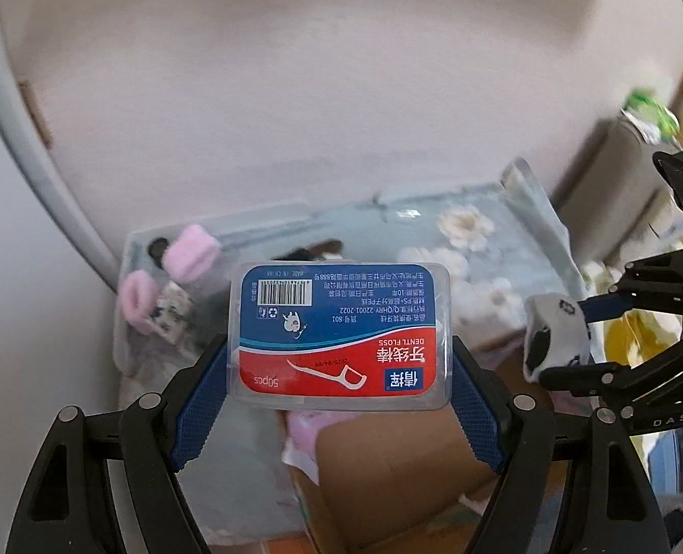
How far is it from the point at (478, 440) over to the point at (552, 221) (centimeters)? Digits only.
55.2
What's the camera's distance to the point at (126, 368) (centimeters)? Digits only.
32.1
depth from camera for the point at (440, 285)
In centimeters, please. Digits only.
10.2
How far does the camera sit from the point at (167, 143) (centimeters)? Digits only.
31.0
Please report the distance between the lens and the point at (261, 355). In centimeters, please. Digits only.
9.8
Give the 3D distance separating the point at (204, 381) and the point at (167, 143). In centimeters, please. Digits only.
34.1
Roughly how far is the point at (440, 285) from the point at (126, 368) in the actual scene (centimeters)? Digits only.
39.5
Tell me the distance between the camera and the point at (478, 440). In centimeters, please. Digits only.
7.5
